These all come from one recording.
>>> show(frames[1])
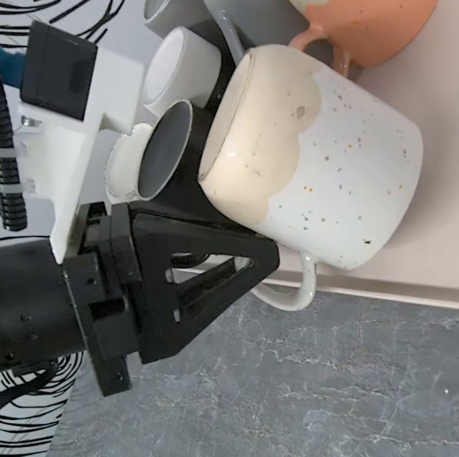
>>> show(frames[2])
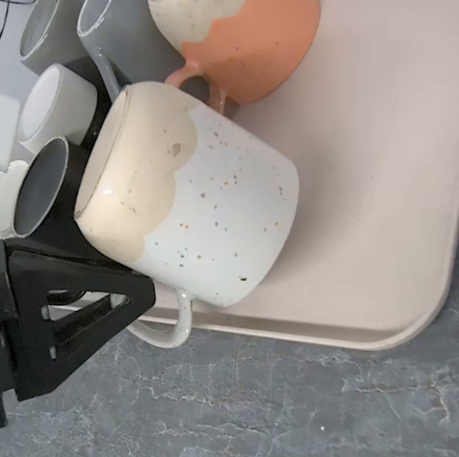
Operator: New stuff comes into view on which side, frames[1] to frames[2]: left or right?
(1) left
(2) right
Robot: 2
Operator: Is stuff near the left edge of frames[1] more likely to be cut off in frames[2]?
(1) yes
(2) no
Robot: 1
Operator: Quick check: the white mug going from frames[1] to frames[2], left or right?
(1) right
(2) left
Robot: 2
